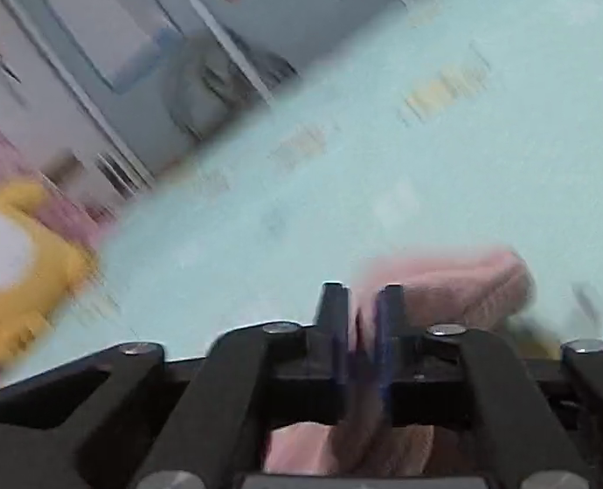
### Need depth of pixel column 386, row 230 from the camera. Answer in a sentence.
The depth at pixel column 386, row 230 is 575 mm.

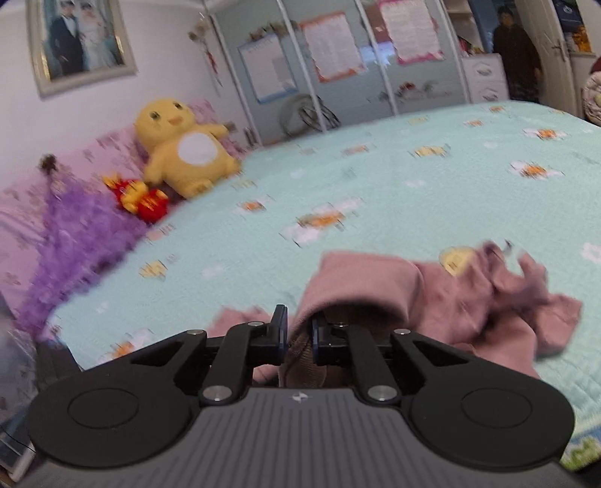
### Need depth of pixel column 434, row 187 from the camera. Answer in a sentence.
The depth at pixel column 434, row 187 is 562 mm.

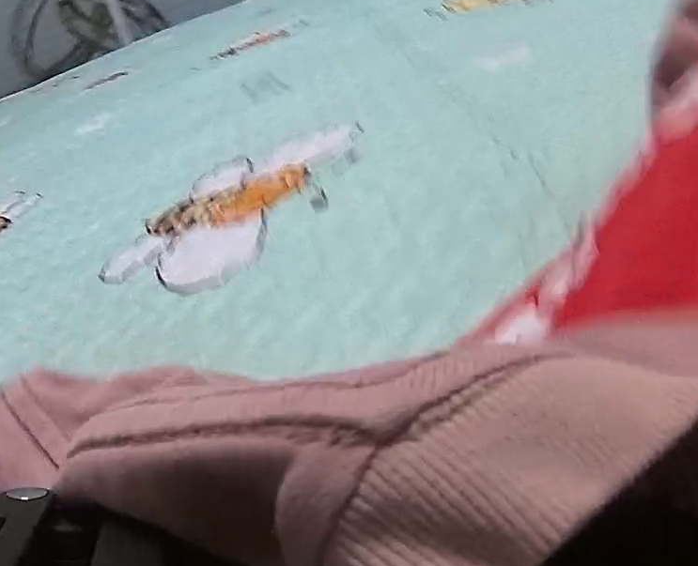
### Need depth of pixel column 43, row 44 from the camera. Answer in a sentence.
The depth at pixel column 43, row 44 is 2199 mm.

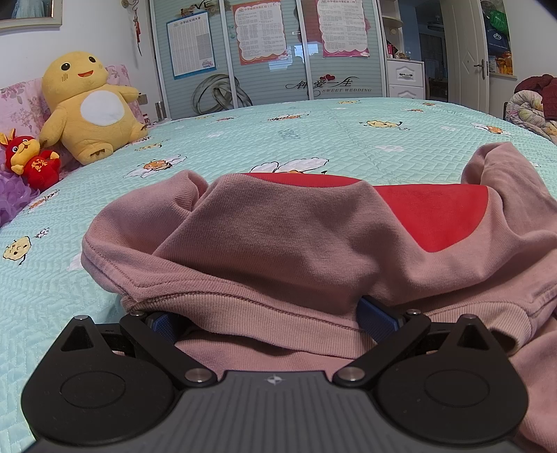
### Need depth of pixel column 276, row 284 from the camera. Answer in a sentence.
The depth at pixel column 276, row 284 is 133 mm.

